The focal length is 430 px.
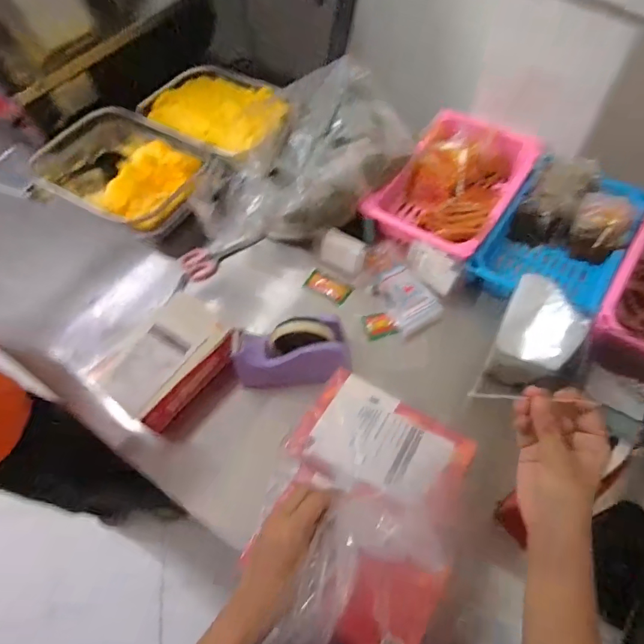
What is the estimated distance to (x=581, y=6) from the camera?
0.601m

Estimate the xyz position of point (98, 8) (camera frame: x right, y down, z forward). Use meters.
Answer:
(-0.424, -0.605, 0.928)

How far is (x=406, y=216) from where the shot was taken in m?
0.760

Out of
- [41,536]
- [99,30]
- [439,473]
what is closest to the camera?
[439,473]

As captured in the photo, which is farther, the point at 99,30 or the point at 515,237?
the point at 99,30

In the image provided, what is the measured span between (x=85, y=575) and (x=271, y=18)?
2059 millimetres

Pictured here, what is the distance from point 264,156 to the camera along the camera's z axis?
0.748 meters

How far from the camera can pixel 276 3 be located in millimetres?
1149

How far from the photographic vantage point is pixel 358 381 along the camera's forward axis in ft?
1.581

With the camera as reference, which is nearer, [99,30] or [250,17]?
[99,30]

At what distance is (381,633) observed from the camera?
344 mm

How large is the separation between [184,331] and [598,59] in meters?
0.750

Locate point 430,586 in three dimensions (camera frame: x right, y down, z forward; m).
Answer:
(0.098, 0.238, 0.356)

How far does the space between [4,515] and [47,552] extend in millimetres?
213

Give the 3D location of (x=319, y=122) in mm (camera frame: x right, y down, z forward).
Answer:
(3, -320, 722)

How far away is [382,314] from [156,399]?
336mm

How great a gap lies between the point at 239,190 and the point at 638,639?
0.773m

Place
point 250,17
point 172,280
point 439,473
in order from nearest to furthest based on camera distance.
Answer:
point 439,473 < point 172,280 < point 250,17

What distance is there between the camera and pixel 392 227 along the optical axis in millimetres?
716

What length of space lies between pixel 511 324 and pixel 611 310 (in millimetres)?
150

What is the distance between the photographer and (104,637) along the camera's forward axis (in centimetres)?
168.8

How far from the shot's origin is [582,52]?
2.049 ft

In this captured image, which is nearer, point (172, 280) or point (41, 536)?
point (172, 280)
